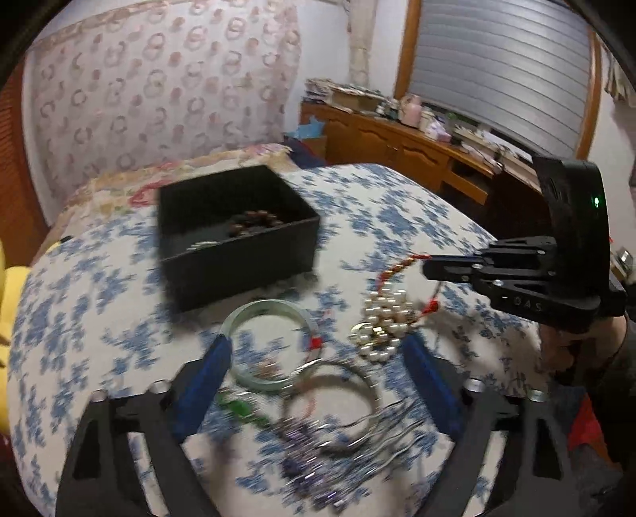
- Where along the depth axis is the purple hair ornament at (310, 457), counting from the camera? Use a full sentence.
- The picture puts the purple hair ornament at (310, 457) at a depth of 10.1cm.
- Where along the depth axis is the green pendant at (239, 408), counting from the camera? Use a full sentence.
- The picture puts the green pendant at (239, 408) at a depth of 12.8cm.
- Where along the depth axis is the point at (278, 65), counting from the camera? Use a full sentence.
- The picture puts the point at (278, 65) at a depth of 149.1cm.
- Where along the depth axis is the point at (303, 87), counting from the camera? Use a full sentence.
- The picture puts the point at (303, 87) at a depth of 179.6cm.
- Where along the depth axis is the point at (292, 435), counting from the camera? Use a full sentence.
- The picture puts the point at (292, 435) at a depth of 10.9cm.
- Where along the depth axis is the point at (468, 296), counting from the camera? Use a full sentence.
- The picture puts the point at (468, 296) at a depth of 22.6cm.
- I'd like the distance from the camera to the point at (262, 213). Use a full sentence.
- The estimated depth of the point at (262, 213) from the camera is 26.0cm.
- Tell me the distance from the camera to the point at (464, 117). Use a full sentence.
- Looking through the camera, the point at (464, 117) is about 124.8cm away.
